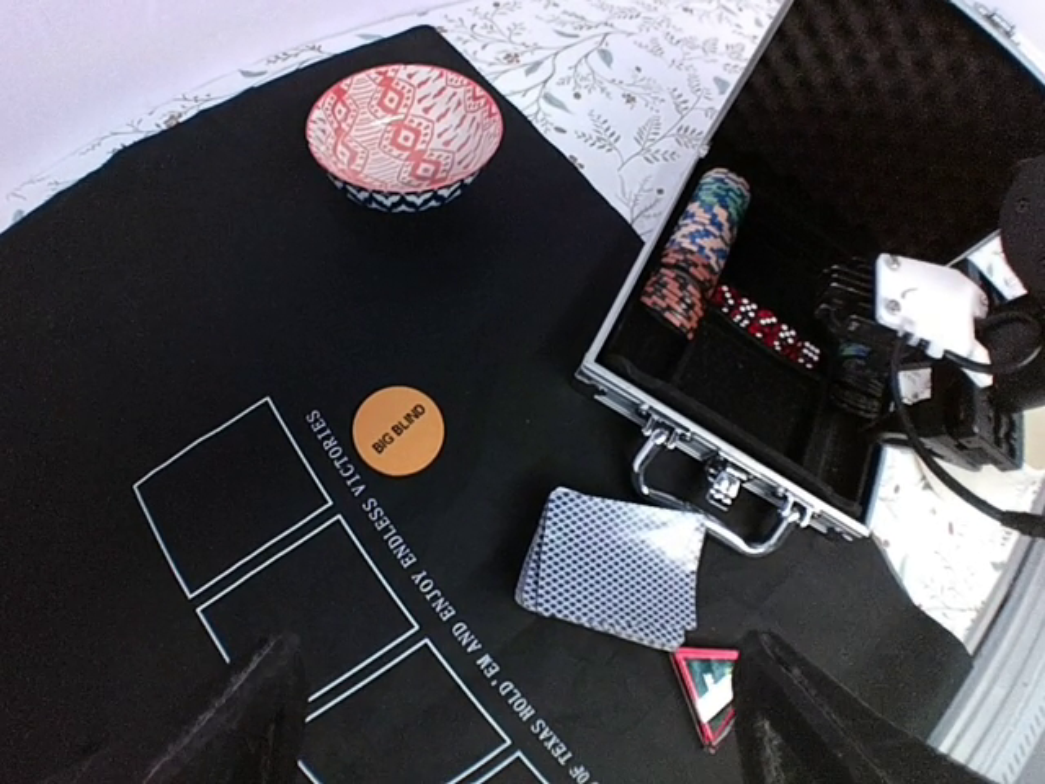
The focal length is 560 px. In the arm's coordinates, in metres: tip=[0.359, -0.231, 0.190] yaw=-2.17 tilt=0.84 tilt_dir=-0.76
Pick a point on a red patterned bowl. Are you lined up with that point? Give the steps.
Red patterned bowl: at (400, 134)
Going straight down, the gripper lands at: (455, 623)
Gap right in the picture ~ -0.052 m
Gap up in the picture ~ 0.301 m
Picture right, in the arm's axes = (cos(yaw), sin(yaw)) = (cos(-2.17), sin(-2.17)) = (-0.564, -0.826)
Picture up, in the arm's axes = (-sin(yaw), cos(yaw)) = (0.826, -0.564)
Move = gap right * picture right + gap up * picture up = -0.052 * (-0.564, -0.826) + 0.301 * (0.826, -0.564) = (0.278, -0.127) m
Target = tip + move = (0.359, -0.231) + (0.278, -0.127) = (0.637, -0.358) m
Length of the move = sqrt(0.278**2 + (-0.127)**2) = 0.306 m
Lined up (within 0.02 m)? 0.306 >= 0.02, so no
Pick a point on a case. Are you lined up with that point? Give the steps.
Case: at (879, 123)
Going straight down, the gripper lands at: (455, 623)
Gap right in the picture ~ 0.242 m
Gap up in the picture ~ 0.271 m
Picture right, in the arm's axes = (cos(yaw), sin(yaw)) = (cos(-2.17), sin(-2.17)) = (-0.564, -0.826)
Picture up, in the arm's axes = (-sin(yaw), cos(yaw)) = (0.826, -0.564)
Move = gap right * picture right + gap up * picture up = 0.242 * (-0.564, -0.826) + 0.271 * (0.826, -0.564) = (0.087, -0.353) m
Target = tip + move = (0.359, -0.231) + (0.087, -0.353) = (0.446, -0.584) m
Length of the move = sqrt(0.087**2 + (-0.353)**2) = 0.364 m
Lined up (within 0.02 m)? 0.364 >= 0.02, so no
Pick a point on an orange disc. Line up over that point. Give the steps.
Orange disc: at (397, 428)
Going straight down, the gripper lands at: (455, 623)
Gap right in the picture ~ -0.033 m
Gap up in the picture ~ 0.100 m
Picture right, in the arm's axes = (cos(yaw), sin(yaw)) = (cos(-2.17), sin(-2.17)) = (-0.564, -0.826)
Picture up, in the arm's axes = (-sin(yaw), cos(yaw)) = (0.826, -0.564)
Move = gap right * picture right + gap up * picture up = -0.033 * (-0.564, -0.826) + 0.100 * (0.826, -0.564) = (0.101, -0.029) m
Target = tip + move = (0.359, -0.231) + (0.101, -0.029) = (0.460, -0.260) m
Length of the move = sqrt(0.101**2 + (-0.029)**2) = 0.105 m
Lined up already (within 0.02 m)? 0.105 >= 0.02, so no
